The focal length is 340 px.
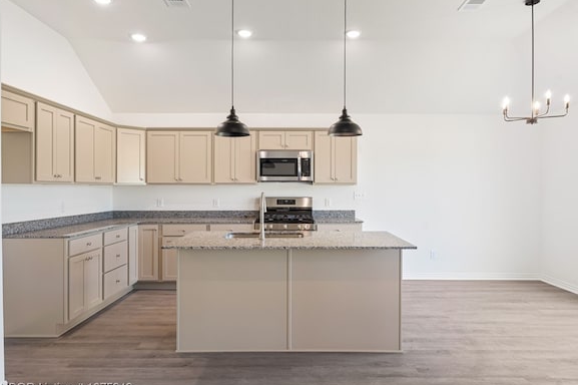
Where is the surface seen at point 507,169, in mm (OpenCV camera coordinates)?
(3446, -357, 5287)

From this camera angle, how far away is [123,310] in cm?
411

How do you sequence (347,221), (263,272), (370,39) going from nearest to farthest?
(263,272)
(370,39)
(347,221)

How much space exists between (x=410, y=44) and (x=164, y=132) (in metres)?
3.66

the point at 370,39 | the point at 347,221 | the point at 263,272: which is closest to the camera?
the point at 263,272

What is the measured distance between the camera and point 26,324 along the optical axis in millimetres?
3342

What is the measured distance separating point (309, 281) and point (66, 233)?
2.56 meters

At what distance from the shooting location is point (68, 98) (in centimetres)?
440

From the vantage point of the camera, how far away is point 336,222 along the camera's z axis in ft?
16.2

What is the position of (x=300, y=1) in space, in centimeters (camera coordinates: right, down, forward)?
(11, -181, 321)

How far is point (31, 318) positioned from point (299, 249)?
2691 millimetres

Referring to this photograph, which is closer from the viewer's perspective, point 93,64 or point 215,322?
point 215,322

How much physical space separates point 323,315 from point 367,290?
44cm

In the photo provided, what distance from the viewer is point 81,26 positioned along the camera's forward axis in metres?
3.84

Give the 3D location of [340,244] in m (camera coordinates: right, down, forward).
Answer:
(0.43, 0.43, 2.83)

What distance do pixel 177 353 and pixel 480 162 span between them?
4976 mm

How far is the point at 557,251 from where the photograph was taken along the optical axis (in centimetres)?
492

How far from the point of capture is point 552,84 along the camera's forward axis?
4.30 meters

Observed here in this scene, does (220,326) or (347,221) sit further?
(347,221)

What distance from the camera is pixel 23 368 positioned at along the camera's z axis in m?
2.81

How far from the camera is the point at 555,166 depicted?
4.94 metres

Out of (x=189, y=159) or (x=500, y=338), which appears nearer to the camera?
(x=500, y=338)

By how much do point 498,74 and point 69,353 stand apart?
5.87 metres
